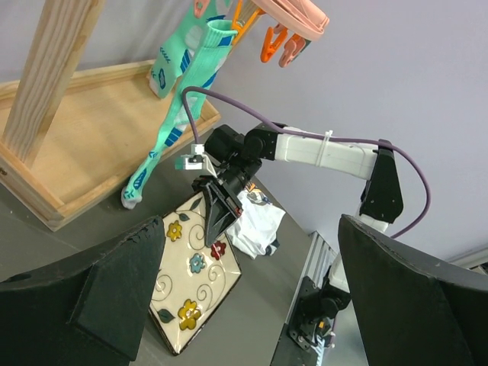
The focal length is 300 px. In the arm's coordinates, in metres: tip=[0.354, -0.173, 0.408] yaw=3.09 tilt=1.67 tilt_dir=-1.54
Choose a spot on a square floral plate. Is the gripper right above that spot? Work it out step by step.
Square floral plate: pixel (197, 276)
Spot straight below the gripper: below the image
Error right in the image ≈ 0.157 m
Error up in the image ≈ 0.187 m
Image right, in the arm's axes = (cos(yaw), sin(yaw)) = (cos(3.09), sin(3.09)) = (-0.999, 0.052)
Image up, in the arm's axes = (-sin(yaw), cos(yaw)) = (-0.052, -0.999)
Move = error right × image right + error up × image up = 0.157 × (-0.999, 0.052) + 0.187 × (-0.052, -0.999) = (-0.167, -0.179) m
Goal = tip + move = (0.354, -0.173) + (-0.167, -0.179) = (0.187, -0.352) m
Length of the move = √((-0.167)² + (-0.179)²) = 0.245 m
Lined up (within 0.02 m)? 0.245 ≥ 0.02, so no
